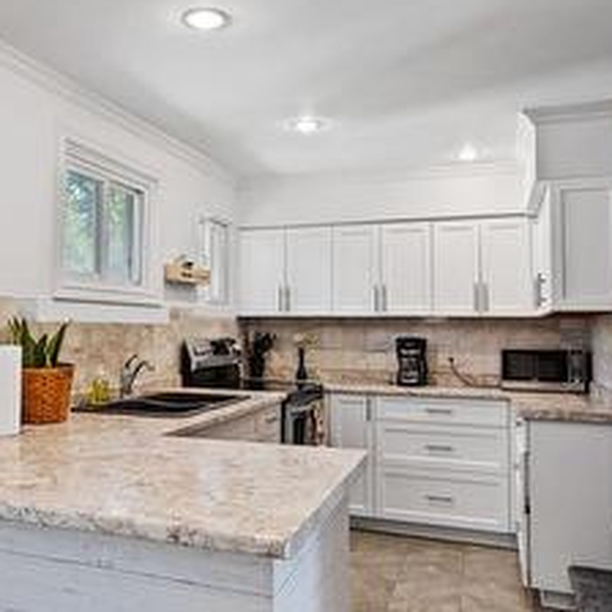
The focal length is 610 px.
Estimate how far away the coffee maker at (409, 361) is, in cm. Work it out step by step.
Opposite edges: (410, 336), (412, 386)
Physical size ≈ 35.2 cm
Size in pixels = √((412 − 410)² + (386 − 336)²) = 50 px
Distance from the camera = focal length × physical size / size in pixels = 610 × 35.2 / 50 = 429.4 cm
